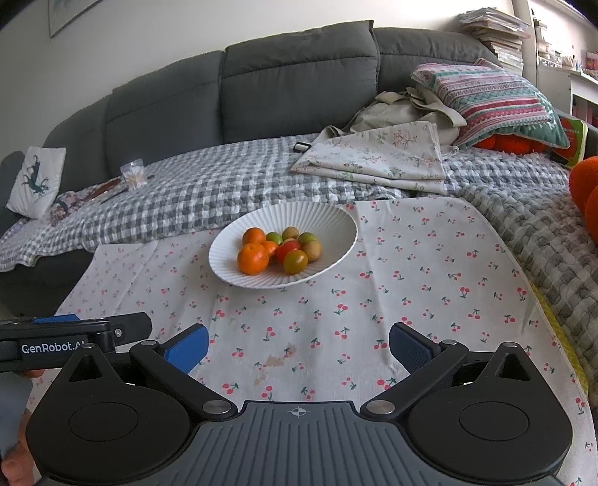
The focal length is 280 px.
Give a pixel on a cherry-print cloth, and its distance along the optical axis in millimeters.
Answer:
[430, 269], 345 millimeters

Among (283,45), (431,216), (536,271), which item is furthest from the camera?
(283,45)

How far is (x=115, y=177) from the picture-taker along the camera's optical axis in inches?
39.09

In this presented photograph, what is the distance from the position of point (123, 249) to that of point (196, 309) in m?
0.32

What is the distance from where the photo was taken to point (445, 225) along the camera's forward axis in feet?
1.30

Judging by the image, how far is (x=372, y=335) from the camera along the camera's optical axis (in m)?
0.28

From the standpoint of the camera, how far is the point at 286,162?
0.62 meters

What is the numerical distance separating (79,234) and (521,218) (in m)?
0.96

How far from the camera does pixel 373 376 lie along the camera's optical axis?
24.6 cm

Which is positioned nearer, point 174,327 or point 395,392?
point 395,392

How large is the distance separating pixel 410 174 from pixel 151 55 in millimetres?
1324

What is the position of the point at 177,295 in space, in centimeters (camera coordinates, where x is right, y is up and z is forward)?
(-18.6, -5.6, 39.4)

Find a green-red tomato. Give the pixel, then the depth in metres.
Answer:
[295, 262], 0.351 metres

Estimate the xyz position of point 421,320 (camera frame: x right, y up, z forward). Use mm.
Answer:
(136, -69, 287)

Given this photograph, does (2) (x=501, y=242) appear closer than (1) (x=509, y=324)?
No

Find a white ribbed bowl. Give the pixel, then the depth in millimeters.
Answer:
(329, 228), 429 millimeters

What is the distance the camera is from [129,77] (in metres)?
0.99

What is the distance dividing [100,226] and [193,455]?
2.329 feet

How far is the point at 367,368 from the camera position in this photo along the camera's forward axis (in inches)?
10.02

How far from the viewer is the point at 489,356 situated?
2.85 inches
